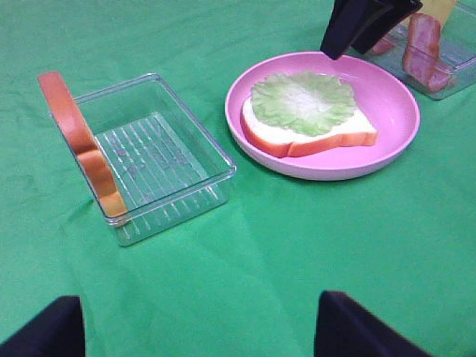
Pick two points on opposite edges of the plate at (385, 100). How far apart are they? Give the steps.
Physical span ~ 20.6 cm
Edge pixels: (226, 103), (417, 129)
Span in the image = sqrt((417 - 226)**2 + (129 - 103)**2) = 193 px
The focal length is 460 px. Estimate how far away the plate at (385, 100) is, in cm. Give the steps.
Distance = focal length * physical span / span in the image = 460 * 20.6 / 193 = 49.1 cm
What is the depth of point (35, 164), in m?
0.526
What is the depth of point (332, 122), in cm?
50.4
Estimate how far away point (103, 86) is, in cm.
62.0
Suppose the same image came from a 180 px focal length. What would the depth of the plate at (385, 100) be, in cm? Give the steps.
Distance = focal length * physical span / span in the image = 180 * 20.6 / 193 = 19.2 cm
